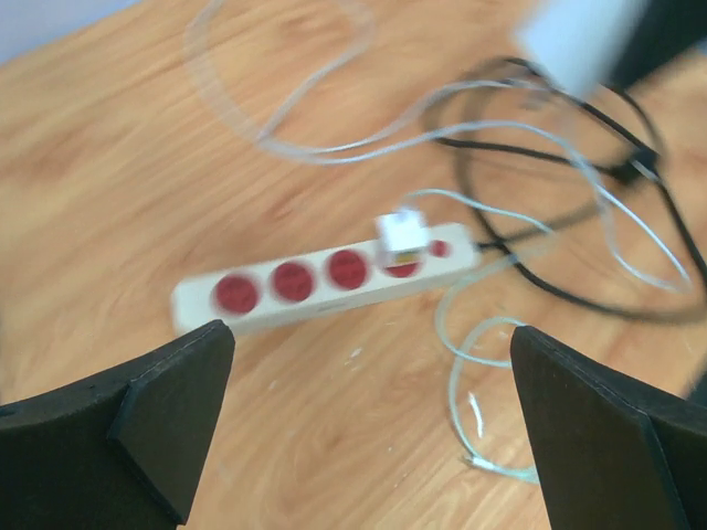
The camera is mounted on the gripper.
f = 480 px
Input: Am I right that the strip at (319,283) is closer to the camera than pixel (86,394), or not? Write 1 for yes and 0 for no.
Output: 0
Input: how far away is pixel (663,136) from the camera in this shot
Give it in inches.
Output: 20.0 in.
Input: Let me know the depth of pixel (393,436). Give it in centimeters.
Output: 36.0 cm.
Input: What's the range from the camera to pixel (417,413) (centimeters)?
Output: 36.8 cm.
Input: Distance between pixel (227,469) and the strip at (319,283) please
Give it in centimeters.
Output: 15.4 cm.
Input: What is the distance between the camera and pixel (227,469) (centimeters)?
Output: 34.9 cm.
